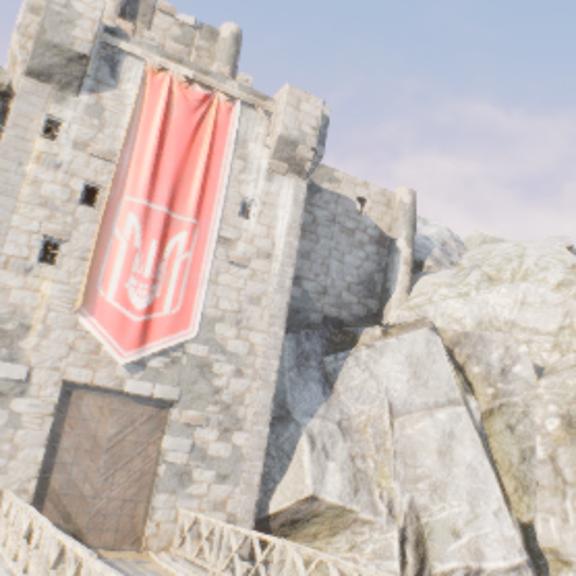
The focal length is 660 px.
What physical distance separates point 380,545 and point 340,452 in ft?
9.92

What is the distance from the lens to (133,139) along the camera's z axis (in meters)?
19.6

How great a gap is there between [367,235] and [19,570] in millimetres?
18106

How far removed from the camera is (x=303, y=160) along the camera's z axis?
22.0 meters

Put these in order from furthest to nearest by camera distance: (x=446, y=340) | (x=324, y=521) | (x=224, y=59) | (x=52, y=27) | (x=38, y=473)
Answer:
(x=224, y=59), (x=446, y=340), (x=324, y=521), (x=52, y=27), (x=38, y=473)

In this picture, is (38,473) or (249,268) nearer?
(38,473)

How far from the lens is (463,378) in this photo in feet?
78.3

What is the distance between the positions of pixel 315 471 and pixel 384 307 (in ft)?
26.4

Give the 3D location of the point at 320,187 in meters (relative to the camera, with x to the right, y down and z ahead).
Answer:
(1.36, -4.04, 26.16)

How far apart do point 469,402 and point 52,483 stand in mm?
13374

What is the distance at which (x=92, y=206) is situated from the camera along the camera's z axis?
20269 mm

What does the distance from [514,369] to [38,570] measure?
59.8ft

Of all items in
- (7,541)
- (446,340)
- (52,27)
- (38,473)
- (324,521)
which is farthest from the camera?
(446,340)

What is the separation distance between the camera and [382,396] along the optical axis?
22.9m

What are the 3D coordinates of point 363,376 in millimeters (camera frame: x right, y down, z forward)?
(2759, 3074, 23471)

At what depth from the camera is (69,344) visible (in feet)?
59.0

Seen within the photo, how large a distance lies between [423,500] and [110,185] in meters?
13.4

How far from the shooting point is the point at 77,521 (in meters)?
17.6

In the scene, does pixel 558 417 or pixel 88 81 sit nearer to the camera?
pixel 88 81

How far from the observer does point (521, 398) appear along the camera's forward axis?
77.4ft

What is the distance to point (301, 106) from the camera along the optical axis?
22076 millimetres

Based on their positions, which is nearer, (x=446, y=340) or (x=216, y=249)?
(x=216, y=249)

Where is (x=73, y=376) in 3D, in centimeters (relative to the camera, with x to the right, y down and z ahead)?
(-551, 225, 1794)
